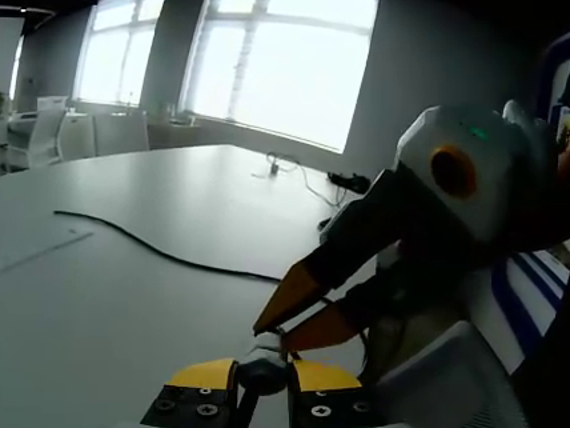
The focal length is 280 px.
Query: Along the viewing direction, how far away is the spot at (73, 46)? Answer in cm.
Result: approximately 330.3 cm
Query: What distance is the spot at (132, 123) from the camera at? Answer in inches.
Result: approximately 66.6 in
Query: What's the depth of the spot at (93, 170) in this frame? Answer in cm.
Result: approximately 88.4 cm
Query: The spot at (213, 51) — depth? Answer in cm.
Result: approximately 263.7 cm
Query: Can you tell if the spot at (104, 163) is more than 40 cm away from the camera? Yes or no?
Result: yes
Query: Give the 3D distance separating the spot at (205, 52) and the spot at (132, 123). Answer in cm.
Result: approximately 152.4 cm
